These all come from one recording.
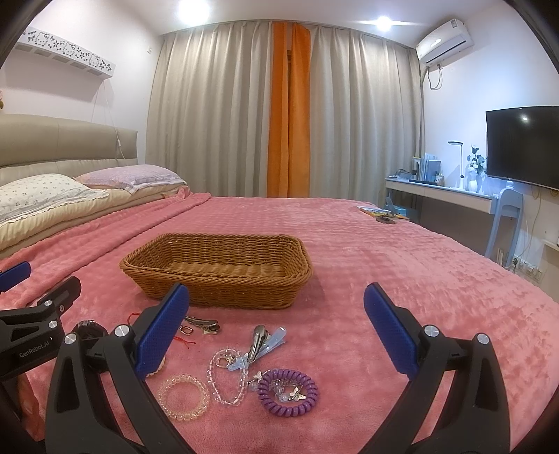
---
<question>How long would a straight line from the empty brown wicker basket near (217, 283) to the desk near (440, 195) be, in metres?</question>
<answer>1.59 metres.</answer>
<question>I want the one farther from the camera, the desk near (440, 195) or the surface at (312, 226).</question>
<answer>The desk near (440, 195).</answer>
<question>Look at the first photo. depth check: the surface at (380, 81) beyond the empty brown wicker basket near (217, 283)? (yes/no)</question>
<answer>Yes.</answer>
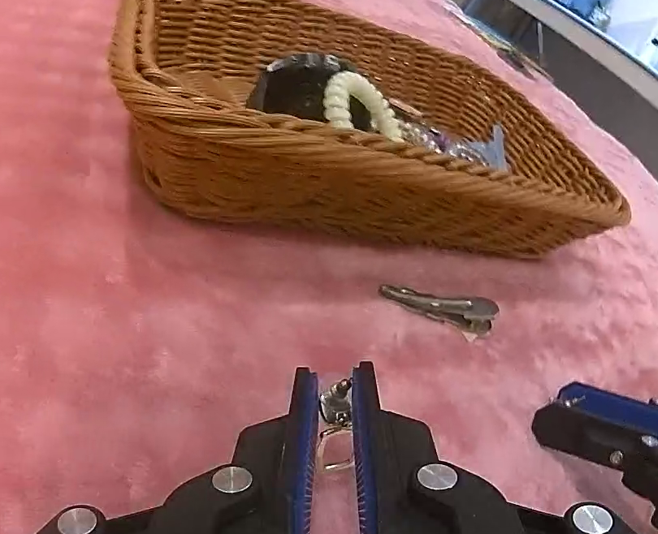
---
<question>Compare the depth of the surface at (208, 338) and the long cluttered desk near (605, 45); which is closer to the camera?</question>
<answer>The surface at (208, 338).</answer>
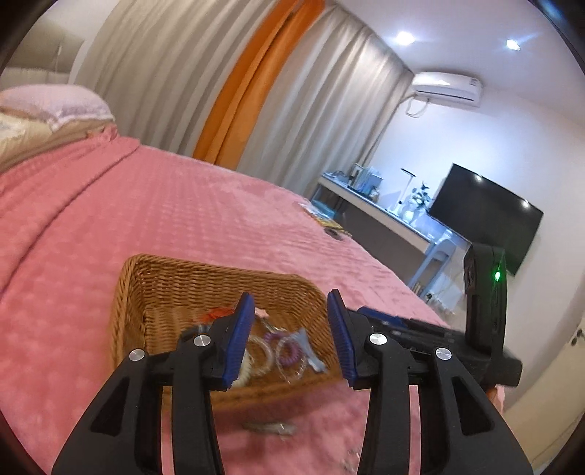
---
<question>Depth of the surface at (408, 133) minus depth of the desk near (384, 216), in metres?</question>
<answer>0.47 metres.</answer>
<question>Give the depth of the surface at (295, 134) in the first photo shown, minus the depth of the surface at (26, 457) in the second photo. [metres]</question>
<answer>1.87 metres.</answer>
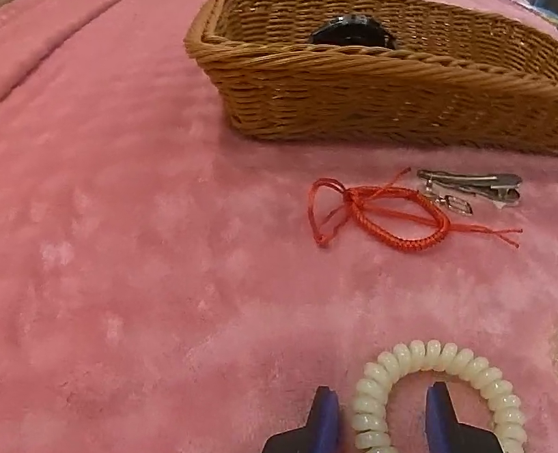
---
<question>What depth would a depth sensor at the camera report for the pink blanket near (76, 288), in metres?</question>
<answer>0.15 metres.</answer>
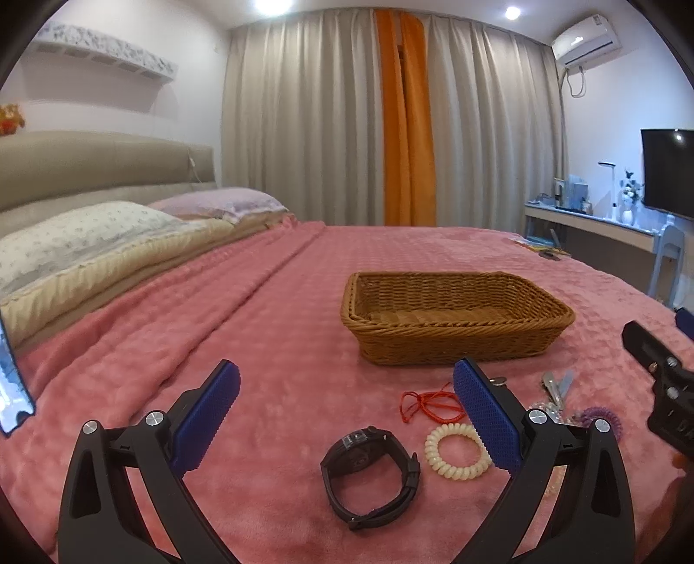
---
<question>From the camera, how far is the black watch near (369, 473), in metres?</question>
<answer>0.16 metres.</answer>
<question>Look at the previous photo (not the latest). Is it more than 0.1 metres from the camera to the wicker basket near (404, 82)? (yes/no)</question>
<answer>Yes.</answer>
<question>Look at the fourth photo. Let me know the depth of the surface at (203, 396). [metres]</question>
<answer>0.12 metres.</answer>
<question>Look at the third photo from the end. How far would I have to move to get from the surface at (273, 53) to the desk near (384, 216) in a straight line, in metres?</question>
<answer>1.67 metres.</answer>
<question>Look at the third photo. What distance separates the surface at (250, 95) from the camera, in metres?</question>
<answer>1.58 metres.</answer>
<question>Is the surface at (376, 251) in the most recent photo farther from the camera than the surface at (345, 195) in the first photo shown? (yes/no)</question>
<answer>No.</answer>
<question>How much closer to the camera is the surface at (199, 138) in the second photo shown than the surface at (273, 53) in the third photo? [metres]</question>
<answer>1.29 metres.</answer>
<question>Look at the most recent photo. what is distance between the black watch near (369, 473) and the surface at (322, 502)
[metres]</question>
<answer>0.04 metres.</answer>
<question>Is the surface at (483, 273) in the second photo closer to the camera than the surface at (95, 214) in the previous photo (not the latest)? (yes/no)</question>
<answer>No.</answer>
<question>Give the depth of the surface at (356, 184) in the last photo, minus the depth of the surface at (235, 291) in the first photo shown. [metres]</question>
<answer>1.68 metres.</answer>
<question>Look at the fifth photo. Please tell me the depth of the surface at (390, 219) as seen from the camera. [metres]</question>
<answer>2.05 metres.</answer>
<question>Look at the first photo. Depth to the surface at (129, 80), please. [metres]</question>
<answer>1.34 metres.</answer>
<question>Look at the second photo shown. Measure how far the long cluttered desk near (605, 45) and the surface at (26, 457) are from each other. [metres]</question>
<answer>1.81 metres.</answer>
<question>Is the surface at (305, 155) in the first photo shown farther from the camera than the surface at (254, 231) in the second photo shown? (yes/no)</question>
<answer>Yes.</answer>
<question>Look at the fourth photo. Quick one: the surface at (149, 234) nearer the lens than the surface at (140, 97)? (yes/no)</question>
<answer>Yes.</answer>
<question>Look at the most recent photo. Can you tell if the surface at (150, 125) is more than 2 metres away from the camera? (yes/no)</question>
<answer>No.</answer>
